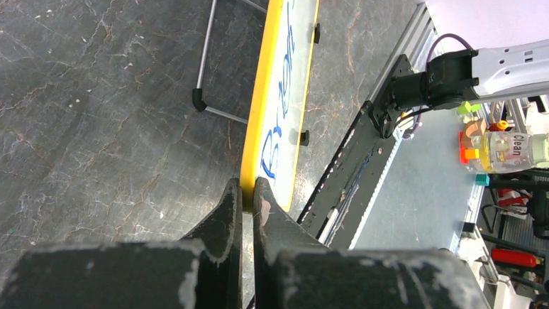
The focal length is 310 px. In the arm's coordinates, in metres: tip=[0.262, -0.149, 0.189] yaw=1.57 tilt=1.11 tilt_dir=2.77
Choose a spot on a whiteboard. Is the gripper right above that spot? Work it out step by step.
Whiteboard: at (266, 122)
Spot straight below the gripper: (139, 182)
Offset right in the image: about -0.003 m
Offset up in the image: about 0.028 m
Image right, in the arm's axes = (cos(yaw), sin(yaw)) = (cos(1.57), sin(1.57)) = (0.001, 1.000)
Image up, in the arm's axes = (-sin(yaw), cos(yaw)) = (-1.000, 0.001)
Move = offset right * image right + offset up * image up = -0.003 * (0.001, 1.000) + 0.028 * (-1.000, 0.001) = (-0.028, -0.003) m
Goal = tip + move = (0.262, -0.149) + (-0.028, -0.003) = (0.234, -0.152) m
Distance to move = sqrt((-0.028)^2 + (-0.003)^2) = 0.028 m
Lined up (within 0.02 m)? 0.028 >= 0.02, so no
